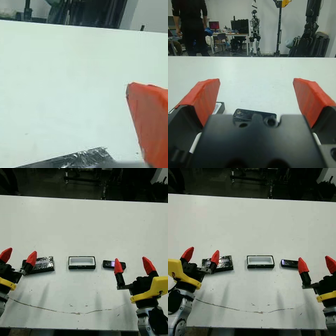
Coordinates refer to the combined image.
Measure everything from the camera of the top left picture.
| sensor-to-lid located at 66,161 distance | 196 millimetres. |
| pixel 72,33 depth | 628 millimetres. |
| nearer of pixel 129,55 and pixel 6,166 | Pixel 6,166. |
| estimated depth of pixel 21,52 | 432 millimetres. |
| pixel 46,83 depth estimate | 351 millimetres. |
